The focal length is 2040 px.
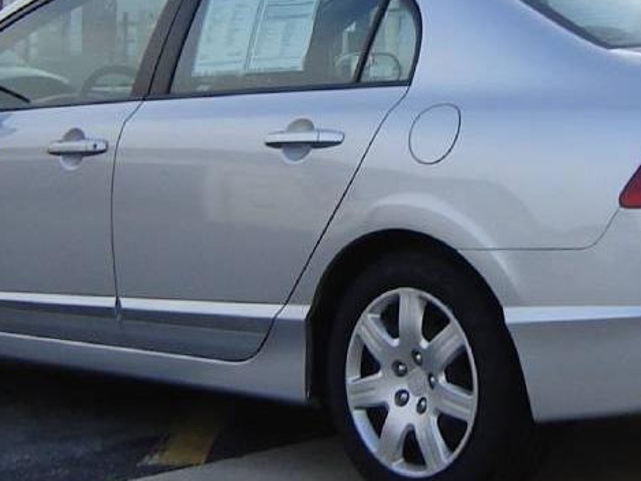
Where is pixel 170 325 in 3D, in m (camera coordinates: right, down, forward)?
(-0.44, 0.25, 6.03)

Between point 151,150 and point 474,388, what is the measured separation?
4.69 feet

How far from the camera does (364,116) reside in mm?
5468

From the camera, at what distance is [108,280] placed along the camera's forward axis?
6.22 meters

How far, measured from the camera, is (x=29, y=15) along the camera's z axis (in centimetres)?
684

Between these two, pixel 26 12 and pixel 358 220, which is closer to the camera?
pixel 358 220

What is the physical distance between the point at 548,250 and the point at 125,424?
220cm

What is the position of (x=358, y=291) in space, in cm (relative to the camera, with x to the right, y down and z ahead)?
(10, 14, 543)

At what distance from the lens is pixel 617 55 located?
505 centimetres

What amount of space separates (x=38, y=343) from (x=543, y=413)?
209 centimetres

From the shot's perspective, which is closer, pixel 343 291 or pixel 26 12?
pixel 343 291

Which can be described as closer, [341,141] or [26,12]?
[341,141]

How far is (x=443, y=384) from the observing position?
5236 mm

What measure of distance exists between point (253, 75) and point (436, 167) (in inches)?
35.6

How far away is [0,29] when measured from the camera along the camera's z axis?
6903 mm

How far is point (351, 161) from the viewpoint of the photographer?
545 cm

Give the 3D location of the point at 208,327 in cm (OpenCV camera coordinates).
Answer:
(-32, 25, 590)

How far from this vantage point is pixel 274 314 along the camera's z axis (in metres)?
5.68

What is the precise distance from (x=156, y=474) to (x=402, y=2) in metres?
1.55

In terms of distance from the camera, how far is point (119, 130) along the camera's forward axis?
6.19 m

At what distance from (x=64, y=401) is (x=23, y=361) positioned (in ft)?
1.79
